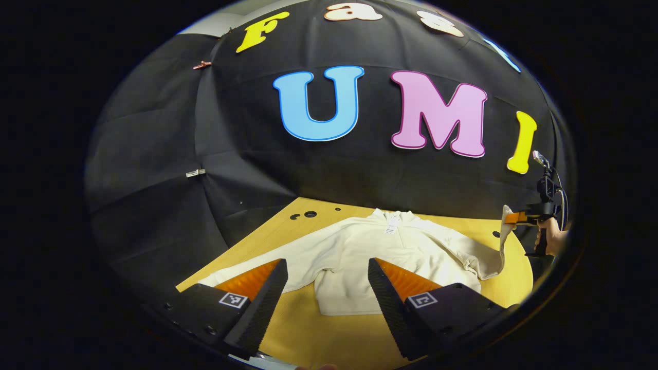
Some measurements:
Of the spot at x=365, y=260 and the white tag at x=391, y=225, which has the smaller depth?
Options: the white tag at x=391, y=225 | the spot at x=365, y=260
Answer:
the spot at x=365, y=260
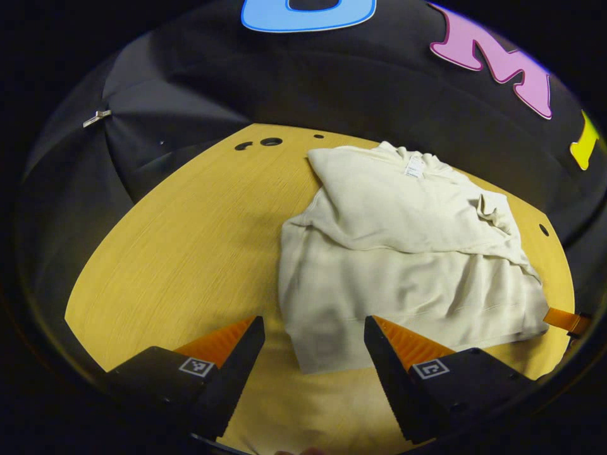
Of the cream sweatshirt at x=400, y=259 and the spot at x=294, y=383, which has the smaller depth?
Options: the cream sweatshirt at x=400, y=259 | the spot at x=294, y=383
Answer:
the spot at x=294, y=383
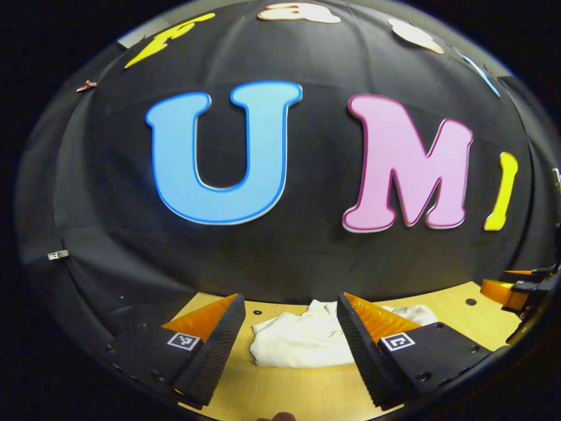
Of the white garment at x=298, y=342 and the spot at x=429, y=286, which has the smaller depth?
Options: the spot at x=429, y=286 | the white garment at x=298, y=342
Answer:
the white garment at x=298, y=342
